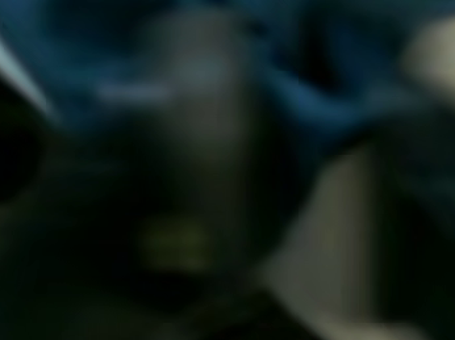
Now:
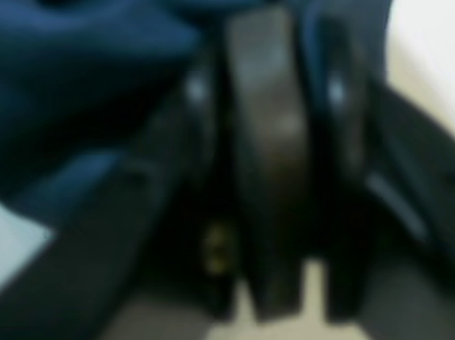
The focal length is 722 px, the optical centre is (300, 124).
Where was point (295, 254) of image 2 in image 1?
on the gripper
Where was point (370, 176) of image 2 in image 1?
on the gripper
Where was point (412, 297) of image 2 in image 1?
on the gripper
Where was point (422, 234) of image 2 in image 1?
on the gripper
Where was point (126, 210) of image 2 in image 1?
on the gripper
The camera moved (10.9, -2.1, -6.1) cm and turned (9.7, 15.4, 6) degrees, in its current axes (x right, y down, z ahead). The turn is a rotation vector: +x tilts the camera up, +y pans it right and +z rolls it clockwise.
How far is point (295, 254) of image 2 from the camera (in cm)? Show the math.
In image 1: it moves with the camera, so can't triangulate
Depth ≈ 9.9 cm
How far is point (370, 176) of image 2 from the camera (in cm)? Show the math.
In image 1: it moves with the camera, so can't triangulate
Depth ≈ 8.8 cm
